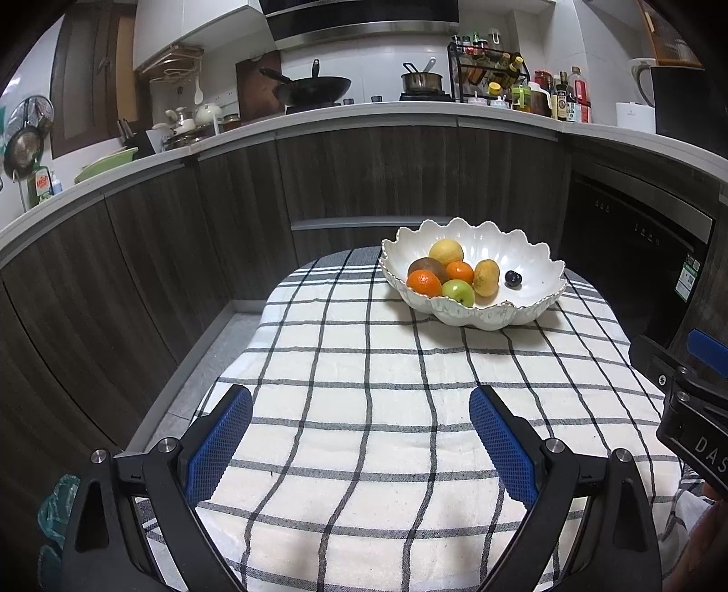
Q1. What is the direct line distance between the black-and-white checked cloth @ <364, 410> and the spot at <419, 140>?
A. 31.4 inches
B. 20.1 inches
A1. A. 31.4 inches

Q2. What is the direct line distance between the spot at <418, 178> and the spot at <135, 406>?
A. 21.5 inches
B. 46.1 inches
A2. B. 46.1 inches

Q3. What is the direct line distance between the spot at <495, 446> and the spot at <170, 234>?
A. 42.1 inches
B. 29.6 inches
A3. A. 42.1 inches

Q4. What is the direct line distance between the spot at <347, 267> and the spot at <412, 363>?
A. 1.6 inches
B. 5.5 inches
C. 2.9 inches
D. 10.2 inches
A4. D. 10.2 inches

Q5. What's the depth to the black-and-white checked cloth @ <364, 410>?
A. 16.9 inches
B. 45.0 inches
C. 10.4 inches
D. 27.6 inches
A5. C. 10.4 inches

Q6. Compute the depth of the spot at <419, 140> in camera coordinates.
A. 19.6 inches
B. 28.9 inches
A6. B. 28.9 inches

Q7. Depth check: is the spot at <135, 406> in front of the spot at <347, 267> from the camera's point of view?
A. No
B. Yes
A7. A. No

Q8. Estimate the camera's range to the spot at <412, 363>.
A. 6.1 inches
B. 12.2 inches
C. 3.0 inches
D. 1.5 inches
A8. B. 12.2 inches

